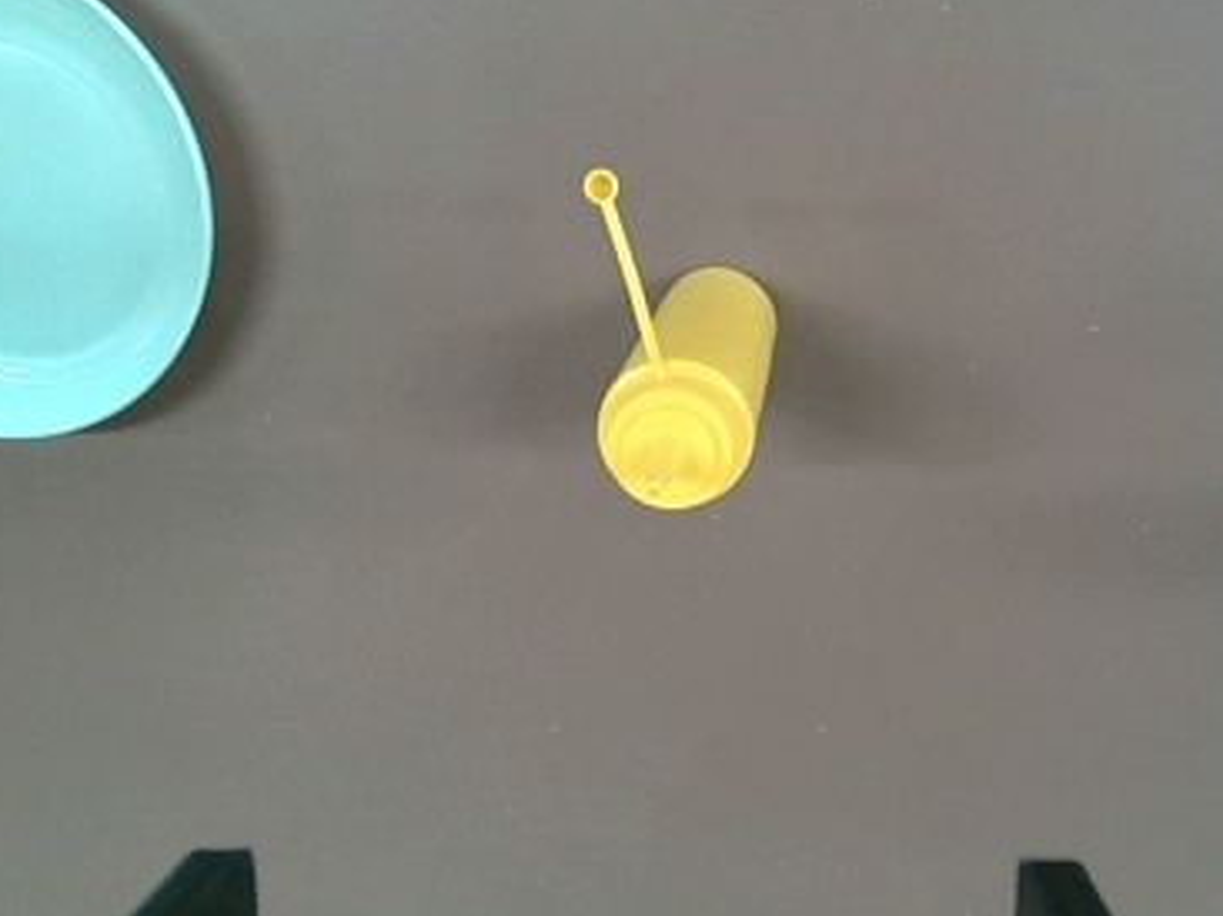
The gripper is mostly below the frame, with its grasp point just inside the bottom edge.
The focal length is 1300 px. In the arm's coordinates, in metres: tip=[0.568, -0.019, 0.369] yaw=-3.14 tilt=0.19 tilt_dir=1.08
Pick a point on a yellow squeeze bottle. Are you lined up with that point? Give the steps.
Yellow squeeze bottle: at (683, 402)
Spot straight below the gripper: (765, 369)
Error right in the picture ≈ -0.021 m
Error up in the picture ≈ 0.002 m
Picture right, in the arm's axes = (cos(yaw), sin(yaw)) = (cos(-3.14), sin(-3.14)) = (-1.000, -0.002)
Picture up, in the arm's axes = (-sin(yaw), cos(yaw)) = (0.002, -1.000)
Move = error right × picture right + error up × picture up = -0.021 × (-1.000, -0.002) + 0.002 × (0.002, -1.000) = (0.021, -0.002) m
Target = tip + move = (0.568, -0.019) + (0.021, -0.002) = (0.589, -0.021) m
Length of the move = √(0.021² + (-0.002)²) = 0.021 m
Lined up (within 0.02 m)? 0.021 ≥ 0.02, so no
